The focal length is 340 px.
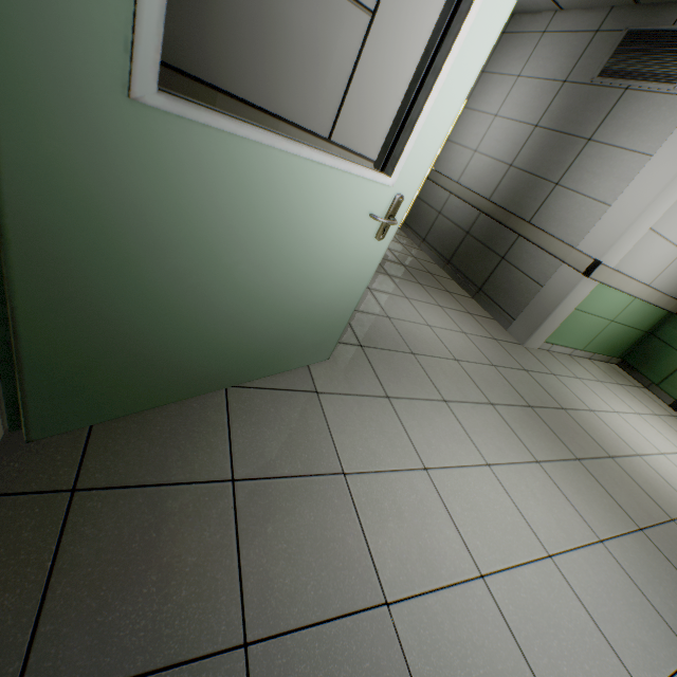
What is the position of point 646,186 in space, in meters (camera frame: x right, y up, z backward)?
(2.88, 1.42, -3.16)

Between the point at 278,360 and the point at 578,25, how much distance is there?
17.7ft

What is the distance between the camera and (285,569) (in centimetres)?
115

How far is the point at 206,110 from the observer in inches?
32.1

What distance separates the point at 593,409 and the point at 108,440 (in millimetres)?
4023

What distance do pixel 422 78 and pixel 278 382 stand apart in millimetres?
1484

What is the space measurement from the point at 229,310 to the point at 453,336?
2.59m

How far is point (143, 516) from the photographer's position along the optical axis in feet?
3.62

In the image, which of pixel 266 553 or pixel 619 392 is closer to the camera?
pixel 266 553

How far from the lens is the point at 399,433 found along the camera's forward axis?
1.93 metres

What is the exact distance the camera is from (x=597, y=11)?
3807mm

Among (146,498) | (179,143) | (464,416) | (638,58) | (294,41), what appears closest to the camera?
(179,143)

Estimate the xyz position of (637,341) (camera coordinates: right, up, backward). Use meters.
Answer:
(4.31, -0.04, -4.88)

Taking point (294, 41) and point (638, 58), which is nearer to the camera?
point (294, 41)

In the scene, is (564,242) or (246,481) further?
(564,242)

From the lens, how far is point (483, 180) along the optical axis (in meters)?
4.89

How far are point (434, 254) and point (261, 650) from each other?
5423mm

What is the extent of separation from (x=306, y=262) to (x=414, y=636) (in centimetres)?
141

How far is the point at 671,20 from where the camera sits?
319 cm

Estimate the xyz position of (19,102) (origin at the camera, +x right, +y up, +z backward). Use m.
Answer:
(-0.58, 0.43, -0.62)

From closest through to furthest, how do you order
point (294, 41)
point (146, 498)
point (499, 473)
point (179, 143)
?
point (179, 143) → point (146, 498) → point (294, 41) → point (499, 473)

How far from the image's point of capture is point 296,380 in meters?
1.92

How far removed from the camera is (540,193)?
4109 millimetres
